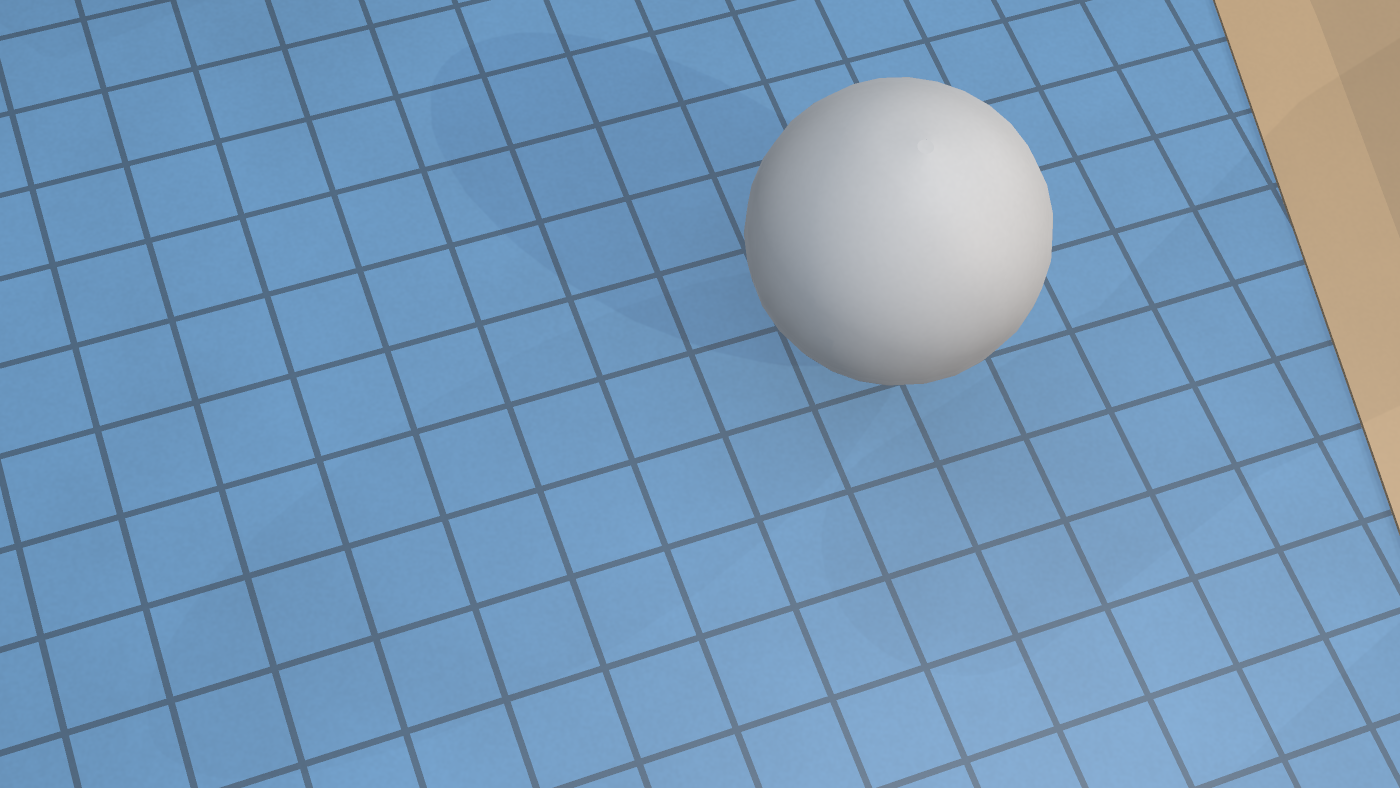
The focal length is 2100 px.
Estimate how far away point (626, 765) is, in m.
0.291
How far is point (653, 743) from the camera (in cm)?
29.3
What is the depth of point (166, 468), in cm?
30.6
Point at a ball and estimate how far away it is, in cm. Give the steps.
Location: (898, 231)
Endpoints: (760, 301), (1036, 163)
Span in pixels = sqrt((1036 - 760)^2 + (301 - 163)^2) = 309 px
True span ≈ 4.4 cm
Depth = focal length * true span / span in pixels = 2100 * 4.4 / 309 = 29.9 cm
